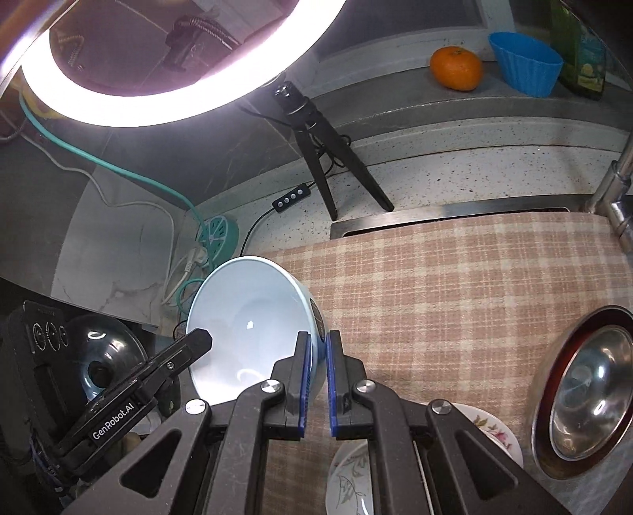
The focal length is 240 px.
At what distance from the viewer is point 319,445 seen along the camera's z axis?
23.8 cm

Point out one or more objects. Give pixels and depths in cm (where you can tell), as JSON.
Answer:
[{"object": "steel bowl", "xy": [586, 380]}, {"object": "floral bowl", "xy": [352, 483], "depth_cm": 17.4}]

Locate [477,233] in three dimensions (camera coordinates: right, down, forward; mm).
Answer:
(170, -44, 219)

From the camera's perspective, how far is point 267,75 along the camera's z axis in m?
0.147

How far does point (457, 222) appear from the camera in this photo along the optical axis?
0.765 feet

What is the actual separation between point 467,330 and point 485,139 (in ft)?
0.889

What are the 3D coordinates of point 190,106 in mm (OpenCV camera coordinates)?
(-110, -145, 152)

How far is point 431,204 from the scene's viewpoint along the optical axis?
11.45 inches

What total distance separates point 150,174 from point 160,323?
1.083ft

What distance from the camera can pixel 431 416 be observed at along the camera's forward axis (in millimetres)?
61

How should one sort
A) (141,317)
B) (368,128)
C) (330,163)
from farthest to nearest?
(141,317) > (330,163) > (368,128)

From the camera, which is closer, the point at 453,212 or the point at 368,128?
the point at 453,212

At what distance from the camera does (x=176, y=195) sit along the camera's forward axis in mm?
290

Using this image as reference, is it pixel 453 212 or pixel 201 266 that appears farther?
pixel 201 266

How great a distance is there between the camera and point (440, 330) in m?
0.215

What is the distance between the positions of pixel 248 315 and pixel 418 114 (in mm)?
318

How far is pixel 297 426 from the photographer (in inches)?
2.56

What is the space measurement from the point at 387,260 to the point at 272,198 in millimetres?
278
